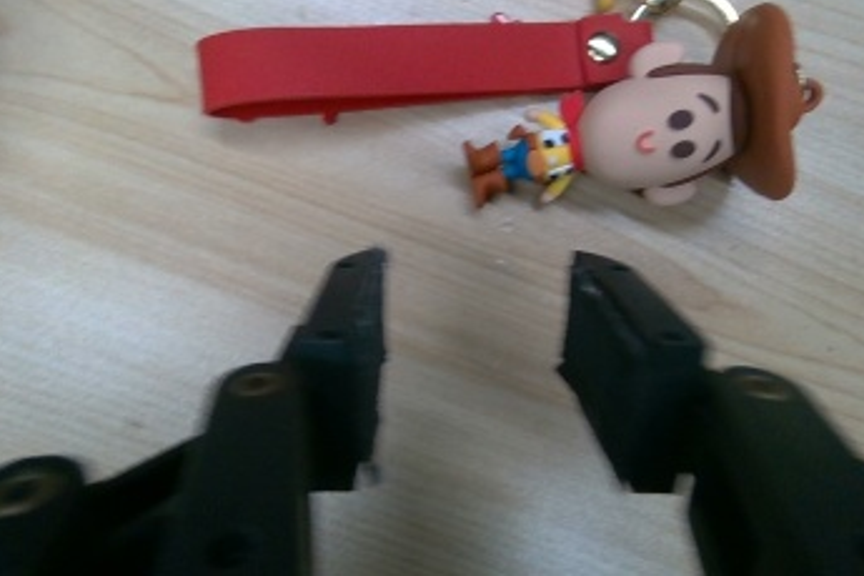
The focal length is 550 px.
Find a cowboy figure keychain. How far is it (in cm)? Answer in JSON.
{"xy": [677, 121], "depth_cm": 11.2}
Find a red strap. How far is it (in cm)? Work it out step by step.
Position in the image: (279, 71)
Edge pixels: (423, 25), (426, 102)
Size in the image = sqrt((426 - 423)**2 + (102 - 25)**2) = 77 px
Real size ~ 1.8 cm
Distance = focal length * real size / size in the image = 550 * 1.8 / 77 = 12.9 cm
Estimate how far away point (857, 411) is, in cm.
13.6
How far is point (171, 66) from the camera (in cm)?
13.5
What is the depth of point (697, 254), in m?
0.136
